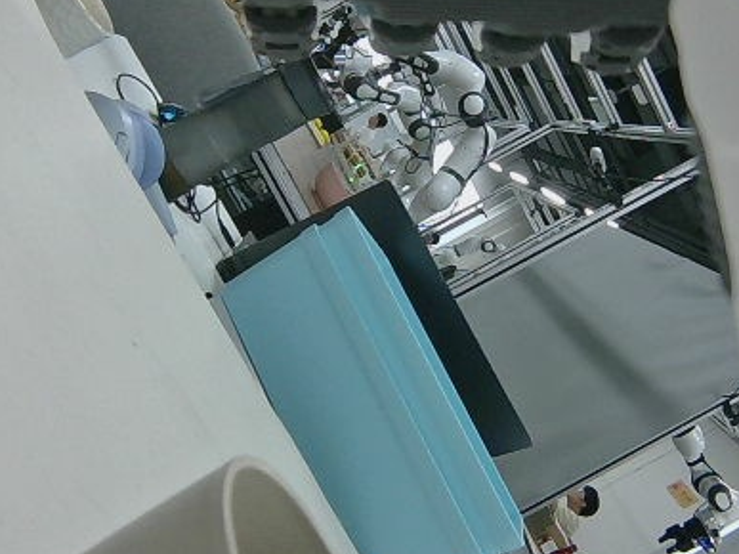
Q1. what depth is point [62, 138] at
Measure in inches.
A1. Roughly 21.5 in.

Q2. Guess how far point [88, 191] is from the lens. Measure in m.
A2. Roughly 0.542 m.

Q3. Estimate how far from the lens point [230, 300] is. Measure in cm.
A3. Roughly 77.5 cm.

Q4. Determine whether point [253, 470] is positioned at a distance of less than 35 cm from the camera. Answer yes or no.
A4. Yes.

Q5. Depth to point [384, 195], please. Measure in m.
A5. Roughly 0.980 m.

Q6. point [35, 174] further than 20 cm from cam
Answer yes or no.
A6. Yes.

